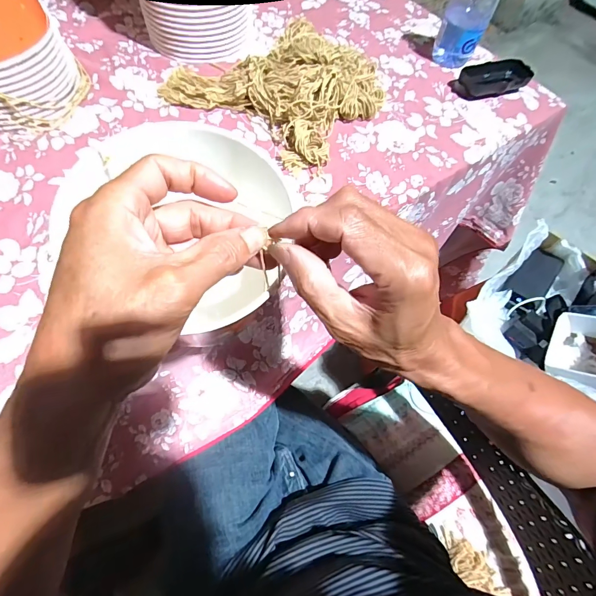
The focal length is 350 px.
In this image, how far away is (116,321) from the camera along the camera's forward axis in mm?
149

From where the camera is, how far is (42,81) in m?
0.443

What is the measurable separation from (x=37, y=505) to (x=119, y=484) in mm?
258

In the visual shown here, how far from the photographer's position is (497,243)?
75.4 centimetres

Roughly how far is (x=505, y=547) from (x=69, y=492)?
0.570 metres

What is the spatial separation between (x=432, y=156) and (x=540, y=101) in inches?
9.58

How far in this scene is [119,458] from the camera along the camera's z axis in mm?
394

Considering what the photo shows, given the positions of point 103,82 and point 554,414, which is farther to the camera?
point 103,82

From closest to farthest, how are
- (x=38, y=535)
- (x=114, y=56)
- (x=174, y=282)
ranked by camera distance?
1. (x=174, y=282)
2. (x=38, y=535)
3. (x=114, y=56)

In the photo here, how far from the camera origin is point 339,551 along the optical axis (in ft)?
1.201

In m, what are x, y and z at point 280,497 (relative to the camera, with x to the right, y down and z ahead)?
(-0.022, 0.246, 0.435)

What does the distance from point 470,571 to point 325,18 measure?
2.957ft

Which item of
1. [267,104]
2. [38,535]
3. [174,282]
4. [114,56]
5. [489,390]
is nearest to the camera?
[174,282]

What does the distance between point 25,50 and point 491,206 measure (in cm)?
78.1

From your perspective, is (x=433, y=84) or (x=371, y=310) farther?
(x=433, y=84)

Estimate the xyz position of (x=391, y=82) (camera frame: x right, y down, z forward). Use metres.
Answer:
(0.148, -0.340, 0.557)

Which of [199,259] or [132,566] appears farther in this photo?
[132,566]

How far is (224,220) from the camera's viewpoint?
8.25 inches

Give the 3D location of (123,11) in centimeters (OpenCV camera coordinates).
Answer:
(-29.2, -47.8, 59.0)

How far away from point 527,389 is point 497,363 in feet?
0.094

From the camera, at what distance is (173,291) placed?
0.525ft

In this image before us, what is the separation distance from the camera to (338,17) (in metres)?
0.633

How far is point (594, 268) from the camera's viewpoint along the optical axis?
2.194 feet
